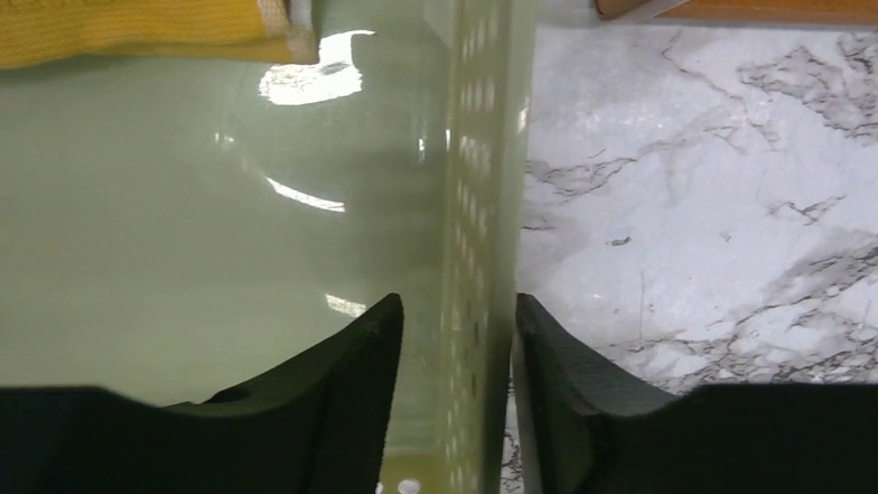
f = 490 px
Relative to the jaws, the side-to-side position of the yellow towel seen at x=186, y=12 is 0.07m to the left.
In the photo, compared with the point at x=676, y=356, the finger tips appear higher.
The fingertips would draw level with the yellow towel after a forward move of 0.05m.
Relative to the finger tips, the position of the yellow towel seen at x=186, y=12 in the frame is higher.
